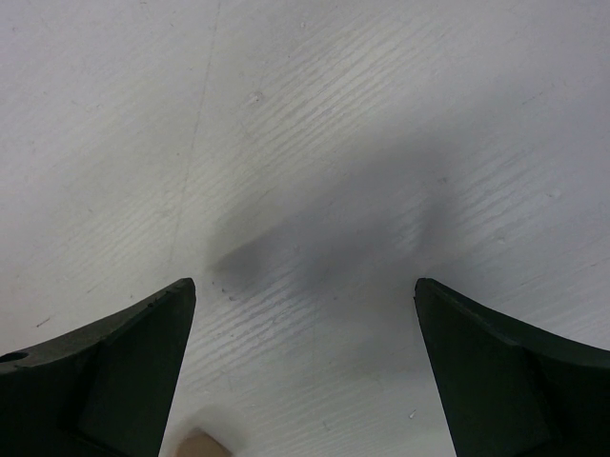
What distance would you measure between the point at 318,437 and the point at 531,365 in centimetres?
12.7

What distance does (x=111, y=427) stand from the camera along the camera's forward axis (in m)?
0.087

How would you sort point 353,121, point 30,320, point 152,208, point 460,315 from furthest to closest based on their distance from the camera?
1. point 30,320
2. point 152,208
3. point 353,121
4. point 460,315

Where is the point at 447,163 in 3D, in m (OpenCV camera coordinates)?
(0.048, -0.025, 0.133)

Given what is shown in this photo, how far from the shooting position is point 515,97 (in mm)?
124

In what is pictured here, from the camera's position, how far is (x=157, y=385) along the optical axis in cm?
11.2

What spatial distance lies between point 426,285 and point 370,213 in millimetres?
34

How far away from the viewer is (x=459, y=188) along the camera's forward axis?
134 mm

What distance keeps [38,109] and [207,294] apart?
0.102m

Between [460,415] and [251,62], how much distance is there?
0.134 meters

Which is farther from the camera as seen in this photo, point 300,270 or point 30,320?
point 30,320

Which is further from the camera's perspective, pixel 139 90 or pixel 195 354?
pixel 195 354

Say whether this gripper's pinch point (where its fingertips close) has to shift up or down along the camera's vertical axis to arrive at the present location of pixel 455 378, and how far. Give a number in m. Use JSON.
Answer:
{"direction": "down", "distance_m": 0.025}

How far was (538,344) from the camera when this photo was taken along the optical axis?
0.263 feet

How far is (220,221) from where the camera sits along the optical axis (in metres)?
0.152

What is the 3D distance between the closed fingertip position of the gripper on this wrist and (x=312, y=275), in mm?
3

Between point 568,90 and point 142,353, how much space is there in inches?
6.09

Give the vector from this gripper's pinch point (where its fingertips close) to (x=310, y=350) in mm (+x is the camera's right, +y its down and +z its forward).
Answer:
(0, 32, 12)

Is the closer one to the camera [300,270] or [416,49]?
[416,49]

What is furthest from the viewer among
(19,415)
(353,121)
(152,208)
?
(152,208)

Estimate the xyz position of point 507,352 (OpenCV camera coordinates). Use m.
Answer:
(0.043, 0.026, 0.081)

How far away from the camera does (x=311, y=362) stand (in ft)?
0.533

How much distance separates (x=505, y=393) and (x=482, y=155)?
0.081 metres

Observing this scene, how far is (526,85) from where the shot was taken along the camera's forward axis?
123 millimetres

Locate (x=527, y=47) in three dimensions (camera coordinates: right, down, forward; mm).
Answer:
(70, -61, 120)

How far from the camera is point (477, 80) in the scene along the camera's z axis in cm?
12.5

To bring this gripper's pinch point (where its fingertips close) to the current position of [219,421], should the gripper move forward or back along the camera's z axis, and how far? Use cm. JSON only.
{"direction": "forward", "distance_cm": 2.9}
